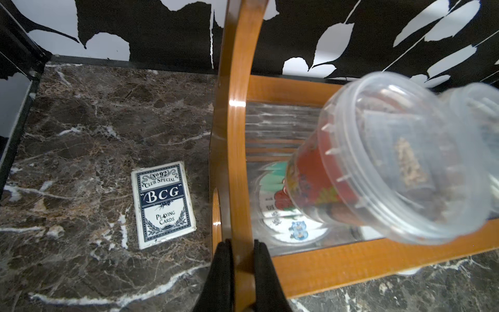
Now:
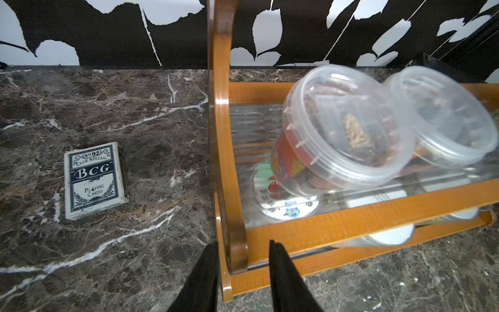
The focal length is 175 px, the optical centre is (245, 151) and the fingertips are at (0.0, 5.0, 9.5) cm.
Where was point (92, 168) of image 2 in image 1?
[162, 191]
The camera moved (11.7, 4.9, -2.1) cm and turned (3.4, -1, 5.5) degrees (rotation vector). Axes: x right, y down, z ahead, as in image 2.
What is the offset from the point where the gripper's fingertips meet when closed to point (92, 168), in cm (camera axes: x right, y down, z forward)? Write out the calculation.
Same point in image 1: (162, 191)
Lens distortion: small
With the camera's turn undone = (162, 191) rotated by (-3.4, 1, -5.5) degrees = (169, 209)
Shift in x = 169 - 92 = 77 px
Pixels from centre = 169 - 245 = -76 px
Depth = (focal length * move right - pixels from centre * move ahead) / shift = (175 * 11.7 - (-76) * (-2.1)) / 77 = (2047.5 - 159.6) / 77 = 1887.9 / 77 = 24.5 cm
Right of the camera = (x - centre x) * depth / focal length = (92 - 245) * 24.5 / 175 = -21.4 cm
Down from the camera = (y - centre y) * depth / focal length = (168 - 151) * 24.5 / 175 = 2.4 cm
From the fingertips = (right, down, depth) - fingertips = (-21.4, 2.4, 24.5) - (0.0, 5.0, 9.5) = (-21.4, -2.6, 15.0) cm
Between the fingers? no
